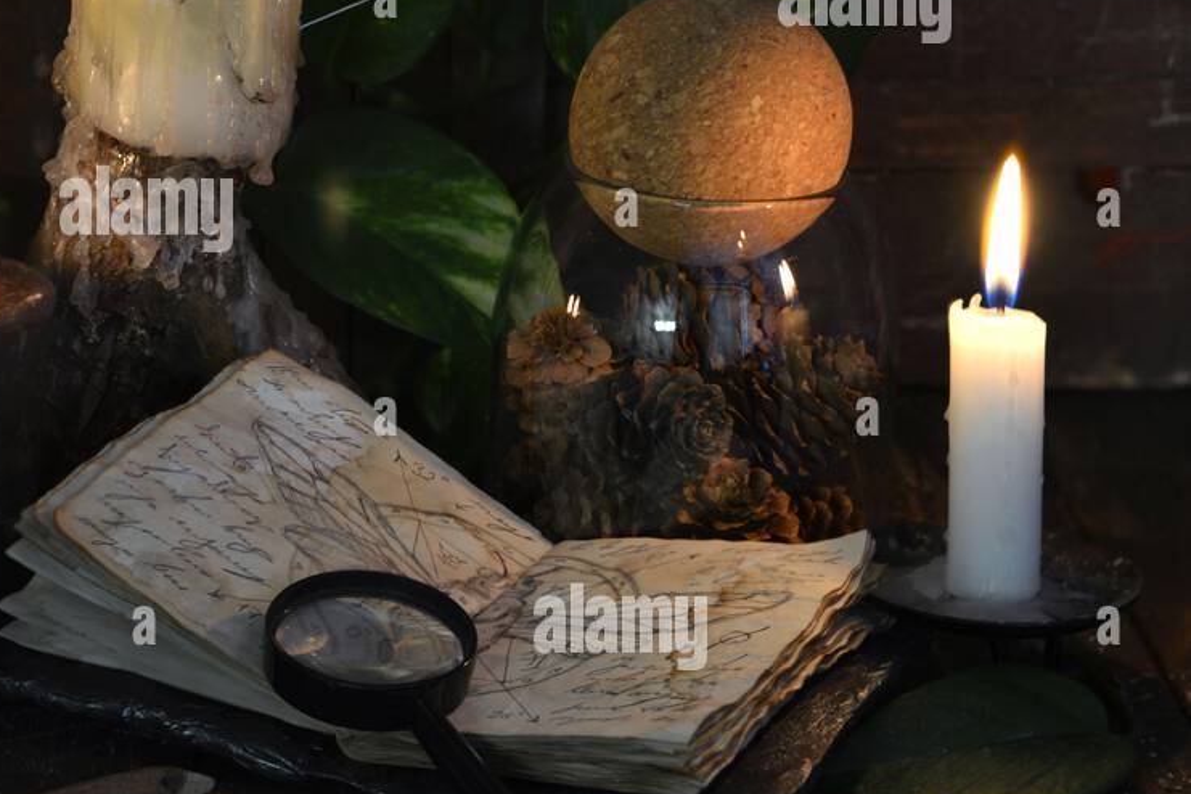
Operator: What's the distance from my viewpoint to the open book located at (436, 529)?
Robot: Roughly 861 mm
